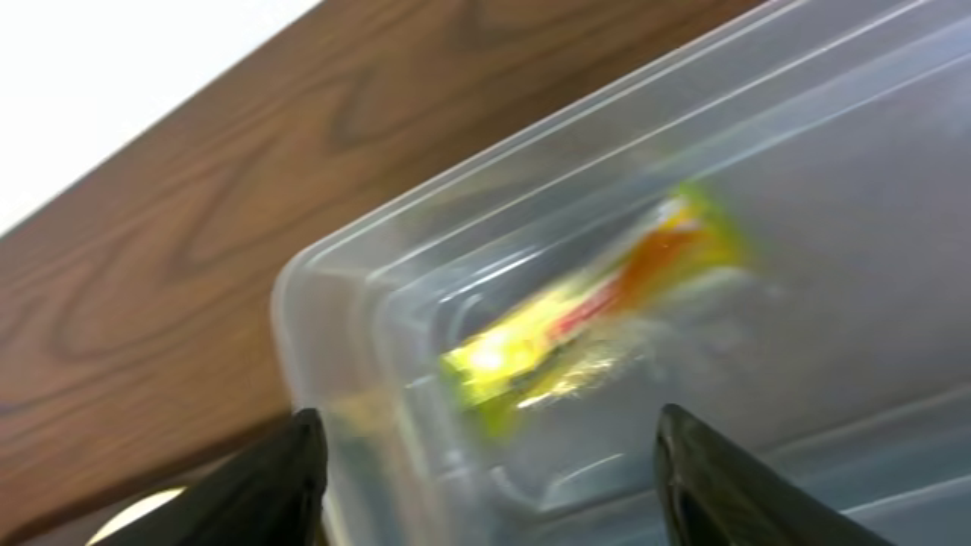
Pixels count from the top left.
Teleop check — nudging the hand 48 millimetres forward, would it still be short of the green-yellow wrapper near <590, 310>? (yes/no)
=> yes
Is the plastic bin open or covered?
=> The plastic bin is open at the top.
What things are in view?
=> In view are a clear plastic bin, a shiny yellow, red and green wrapper, a wood-grain surface, a white area and two dark gripper fingers.
On which side, left or right, of the fingers is the green-yellow wrapper near <590, 310>? Use a full sentence.
=> Measured against the claw, the green-yellow wrapper near <590, 310> lies right.
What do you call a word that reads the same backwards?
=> A palindrome
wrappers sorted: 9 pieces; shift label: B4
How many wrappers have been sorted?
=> 9 pieces have been sorted.
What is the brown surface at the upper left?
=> It is a surface with a wood-grain pattern.
